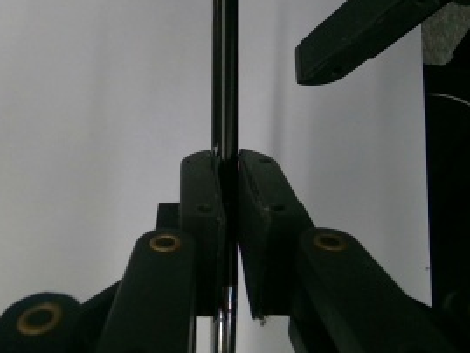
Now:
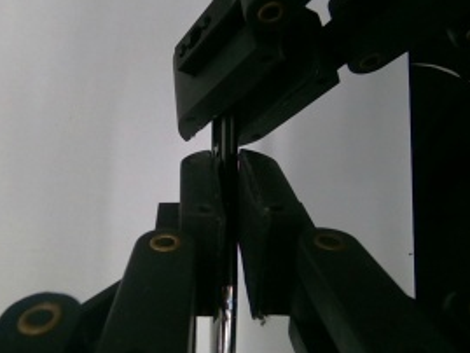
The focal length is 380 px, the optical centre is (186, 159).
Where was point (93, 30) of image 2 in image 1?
[127, 51]
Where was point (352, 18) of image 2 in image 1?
moved
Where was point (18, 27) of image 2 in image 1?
[59, 46]
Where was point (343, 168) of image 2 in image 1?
[357, 183]
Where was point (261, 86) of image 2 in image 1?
moved
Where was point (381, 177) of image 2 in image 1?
[394, 192]
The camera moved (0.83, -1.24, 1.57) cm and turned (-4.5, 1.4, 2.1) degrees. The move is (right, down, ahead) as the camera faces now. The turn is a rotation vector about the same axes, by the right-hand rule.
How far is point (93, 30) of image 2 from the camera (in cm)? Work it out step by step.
Match in image 1: (127, 51)
Lens distortion: small
Without the rotation = (127, 51) rotated by (4.5, -1.4, -2.1) degrees = (111, 20)
Parallax in x = 111 - 93 = 18 px
Pixels from centre = 111 - 186 = -75 px
Depth = (focal length * move right - pixels from centre * move ahead) / parallax = (380 * 0.83 - (-75) * 1.57) / 18 = (315.4 - (-117.75)) / 18 = 433.15 / 18 = 24.1 cm
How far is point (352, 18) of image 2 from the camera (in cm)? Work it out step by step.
Match in image 1: it moved, so can't triangulate
Estimated depth ≈ 8.8 cm
